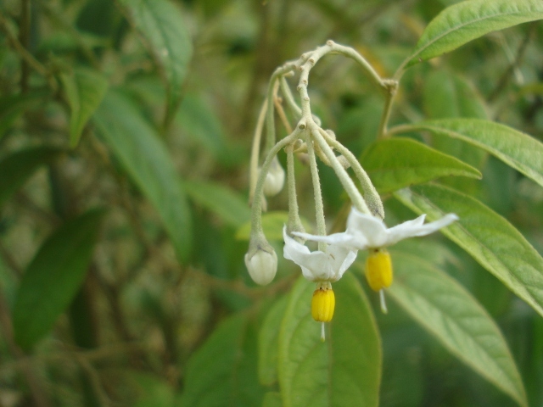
[INFO] estimated depth of the white flower @ column 377, row 231 (centimetres): 10
[INFO] closer: point column 274, row 174 or the plant stem @ column 316, row 192: plant stem @ column 316, row 192
[INFO] the yellow stamen cone @ column 378, row 270 z-depth (centimetres): 11
[INFO] the white flower @ column 377, row 231 to the plant stem @ column 316, row 192 straight line (centimetres): 1
[INFO] the drooping flower cluster @ column 342, row 160 camera range (centimetres): 12
[INFO] nearer to lens (point column 86, row 235 / point column 438, row 32): point column 438, row 32
[INFO] the green leaf @ column 147, row 166 depth beyond point column 458, row 310 (centimetres): 2
